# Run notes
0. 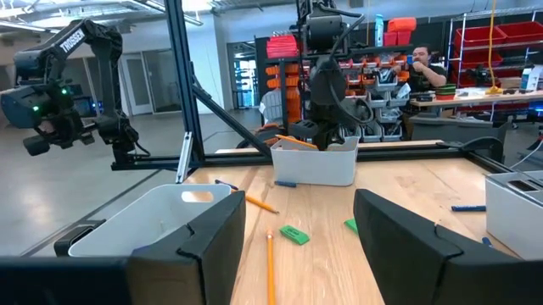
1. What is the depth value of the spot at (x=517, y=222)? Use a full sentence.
Seen from the camera, the spot at (x=517, y=222) lies at a depth of 1 foot.
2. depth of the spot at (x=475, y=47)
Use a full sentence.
The estimated depth of the spot at (x=475, y=47) from the camera is 11 feet.
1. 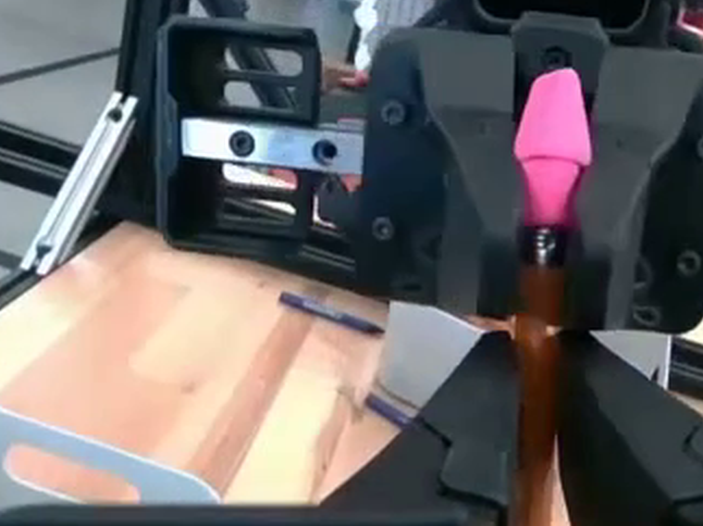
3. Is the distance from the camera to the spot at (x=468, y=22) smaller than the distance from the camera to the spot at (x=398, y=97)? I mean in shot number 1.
No.
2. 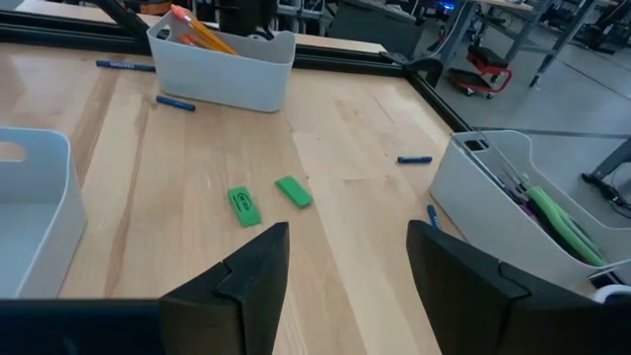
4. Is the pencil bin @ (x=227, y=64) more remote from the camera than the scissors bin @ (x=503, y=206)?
Yes.
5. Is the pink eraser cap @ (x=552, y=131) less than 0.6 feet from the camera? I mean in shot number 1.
Yes.
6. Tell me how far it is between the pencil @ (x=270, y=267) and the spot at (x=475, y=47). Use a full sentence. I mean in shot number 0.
distance from the pencil @ (x=270, y=267) to the spot at (x=475, y=47) is roughly 14 feet
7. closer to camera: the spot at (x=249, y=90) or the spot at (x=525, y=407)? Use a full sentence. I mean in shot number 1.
Of the two, the spot at (x=249, y=90) and the spot at (x=525, y=407), the one nearest the camera is the spot at (x=525, y=407).
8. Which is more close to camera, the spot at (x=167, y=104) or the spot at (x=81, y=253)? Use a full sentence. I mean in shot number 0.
Of the two, the spot at (x=167, y=104) and the spot at (x=81, y=253), the one nearest the camera is the spot at (x=81, y=253).
